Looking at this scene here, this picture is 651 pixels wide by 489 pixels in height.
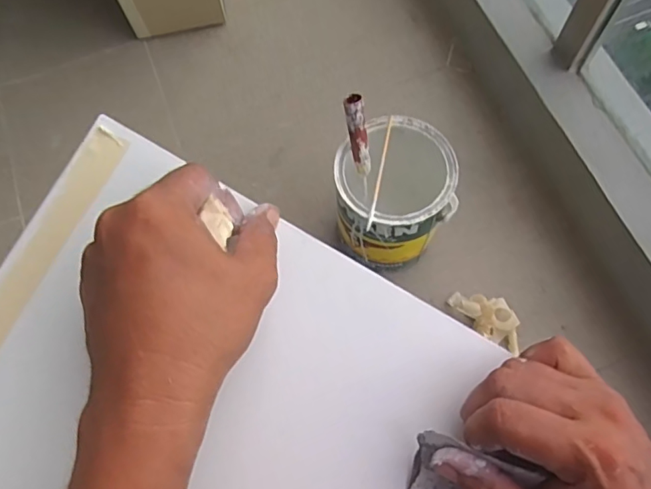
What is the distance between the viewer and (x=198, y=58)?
1036mm

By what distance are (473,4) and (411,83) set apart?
17.0 centimetres

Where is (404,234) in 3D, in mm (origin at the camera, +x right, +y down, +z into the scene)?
(108, -14, 705)

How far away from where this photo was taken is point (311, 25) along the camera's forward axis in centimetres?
105.9

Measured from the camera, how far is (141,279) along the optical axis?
0.738 feet

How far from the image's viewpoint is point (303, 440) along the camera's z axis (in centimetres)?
31.6

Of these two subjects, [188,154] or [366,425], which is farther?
[188,154]

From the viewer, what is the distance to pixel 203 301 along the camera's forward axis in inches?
9.01

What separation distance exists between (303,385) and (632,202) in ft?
2.20

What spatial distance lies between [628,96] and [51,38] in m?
1.08

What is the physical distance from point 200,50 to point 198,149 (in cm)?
22.4

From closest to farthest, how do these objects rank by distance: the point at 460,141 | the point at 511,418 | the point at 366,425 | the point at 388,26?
the point at 511,418 < the point at 366,425 < the point at 460,141 < the point at 388,26

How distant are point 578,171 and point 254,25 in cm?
67.9

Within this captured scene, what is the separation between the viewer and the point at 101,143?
1.045 ft

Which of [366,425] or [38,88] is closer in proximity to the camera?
[366,425]

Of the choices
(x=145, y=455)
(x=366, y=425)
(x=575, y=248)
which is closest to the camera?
(x=145, y=455)

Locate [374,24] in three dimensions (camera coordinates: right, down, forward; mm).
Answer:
(101, -447, 1059)

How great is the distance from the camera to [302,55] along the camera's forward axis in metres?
1.03

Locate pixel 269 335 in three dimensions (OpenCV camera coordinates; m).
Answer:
(-0.034, 0.055, 0.312)

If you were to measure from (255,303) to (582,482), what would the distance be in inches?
6.89

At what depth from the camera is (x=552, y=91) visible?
845mm

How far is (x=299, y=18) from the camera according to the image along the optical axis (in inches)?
41.89

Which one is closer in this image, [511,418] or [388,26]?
[511,418]
